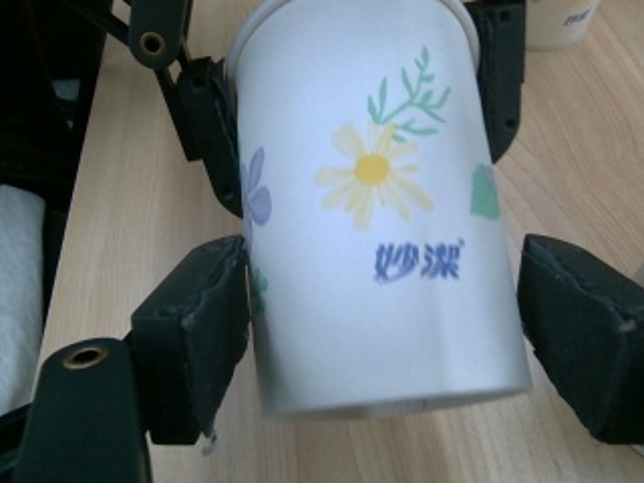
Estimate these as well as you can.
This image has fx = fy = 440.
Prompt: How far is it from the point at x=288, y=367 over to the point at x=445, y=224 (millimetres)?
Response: Roughly 36 millimeters.

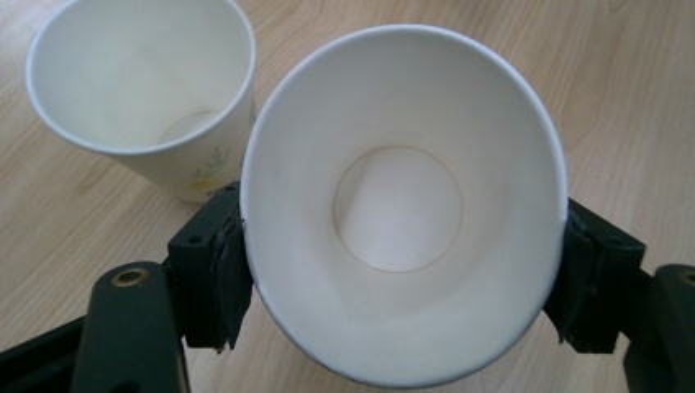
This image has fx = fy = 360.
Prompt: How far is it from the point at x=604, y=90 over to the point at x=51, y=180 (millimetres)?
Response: Roughly 328 millimeters.

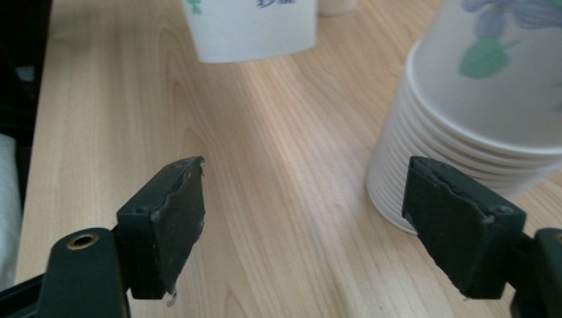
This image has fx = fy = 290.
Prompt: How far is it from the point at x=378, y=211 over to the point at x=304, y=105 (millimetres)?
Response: Roughly 102 millimeters.

